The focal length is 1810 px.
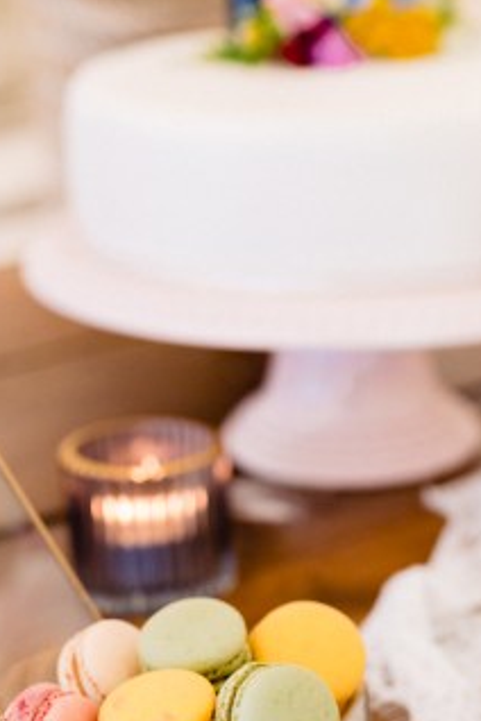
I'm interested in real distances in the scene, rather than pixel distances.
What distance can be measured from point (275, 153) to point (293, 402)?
0.26 m

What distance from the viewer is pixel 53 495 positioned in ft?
4.70

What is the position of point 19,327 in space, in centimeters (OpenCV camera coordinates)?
(-22, -3, 184)

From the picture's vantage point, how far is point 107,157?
144cm

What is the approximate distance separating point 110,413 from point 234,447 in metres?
0.15

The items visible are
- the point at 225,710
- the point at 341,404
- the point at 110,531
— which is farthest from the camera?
the point at 341,404

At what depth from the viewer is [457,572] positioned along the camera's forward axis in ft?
4.10

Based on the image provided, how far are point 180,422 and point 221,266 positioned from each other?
0.15 meters

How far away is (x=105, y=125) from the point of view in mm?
1427

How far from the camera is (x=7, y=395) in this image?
1.66 metres

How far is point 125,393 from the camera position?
5.45ft

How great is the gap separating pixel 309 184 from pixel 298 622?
478 millimetres

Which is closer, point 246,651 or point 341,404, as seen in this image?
point 246,651

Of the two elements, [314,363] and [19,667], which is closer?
[19,667]

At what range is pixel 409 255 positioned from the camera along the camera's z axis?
137cm

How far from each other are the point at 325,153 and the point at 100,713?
576 millimetres

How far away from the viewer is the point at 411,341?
1303mm

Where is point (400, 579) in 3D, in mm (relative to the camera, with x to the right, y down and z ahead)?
(107, 146, 1211)

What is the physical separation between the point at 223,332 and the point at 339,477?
0.64 ft

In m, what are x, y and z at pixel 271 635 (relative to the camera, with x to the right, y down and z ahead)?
(0.02, 0.14, 0.93)

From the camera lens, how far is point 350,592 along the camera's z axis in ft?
4.12

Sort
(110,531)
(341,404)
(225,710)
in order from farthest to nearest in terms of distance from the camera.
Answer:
(341,404), (110,531), (225,710)

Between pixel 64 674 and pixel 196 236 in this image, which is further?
pixel 196 236
